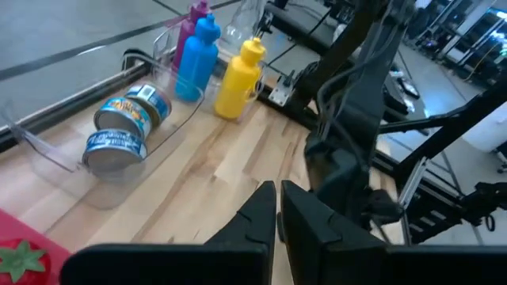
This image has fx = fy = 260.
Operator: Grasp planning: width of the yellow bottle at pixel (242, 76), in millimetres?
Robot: approx. 68 mm
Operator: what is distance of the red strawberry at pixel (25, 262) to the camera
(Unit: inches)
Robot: approx. 10.0 in
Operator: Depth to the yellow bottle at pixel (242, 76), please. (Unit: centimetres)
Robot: approx. 55.1 cm
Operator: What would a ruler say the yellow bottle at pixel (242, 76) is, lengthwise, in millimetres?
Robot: approx. 193 mm
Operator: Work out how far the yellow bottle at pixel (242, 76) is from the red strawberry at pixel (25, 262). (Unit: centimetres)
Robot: approx. 44.5 cm
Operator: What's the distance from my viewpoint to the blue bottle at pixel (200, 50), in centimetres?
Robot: approx. 53.0 cm
